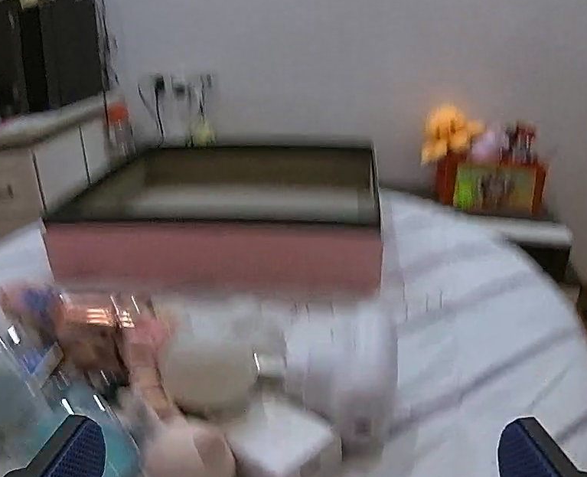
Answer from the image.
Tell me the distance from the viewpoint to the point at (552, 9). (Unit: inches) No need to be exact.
48 inches
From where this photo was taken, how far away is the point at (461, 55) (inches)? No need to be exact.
53 inches
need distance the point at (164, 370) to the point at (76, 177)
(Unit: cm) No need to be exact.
130 centimetres
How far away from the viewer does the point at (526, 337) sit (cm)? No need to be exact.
27 centimetres
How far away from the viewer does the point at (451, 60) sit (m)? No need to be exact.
1.36 metres
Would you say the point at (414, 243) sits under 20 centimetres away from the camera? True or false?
false
